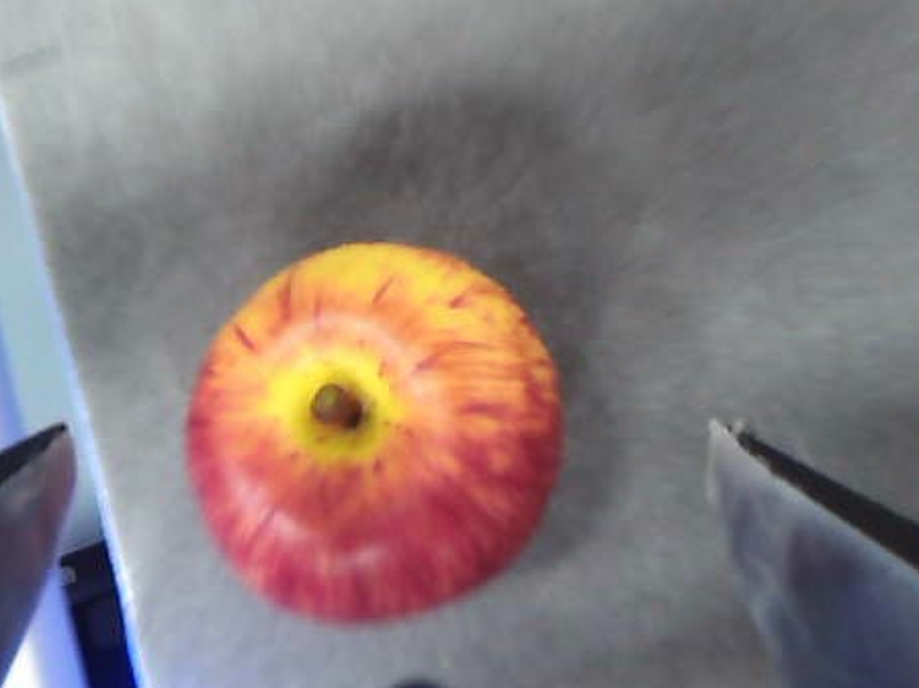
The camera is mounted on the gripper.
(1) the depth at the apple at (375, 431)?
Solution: I'd say 15.4 cm.
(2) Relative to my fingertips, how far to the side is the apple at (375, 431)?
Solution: Looks like 0.5 cm left.
